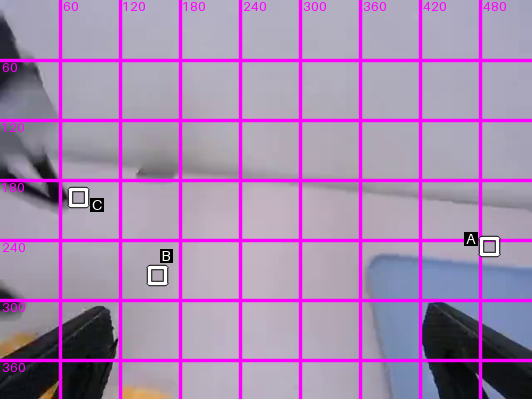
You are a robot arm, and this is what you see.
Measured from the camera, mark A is 514 mm away.
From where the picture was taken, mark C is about 548 mm away.
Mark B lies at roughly 427 mm from the camera.
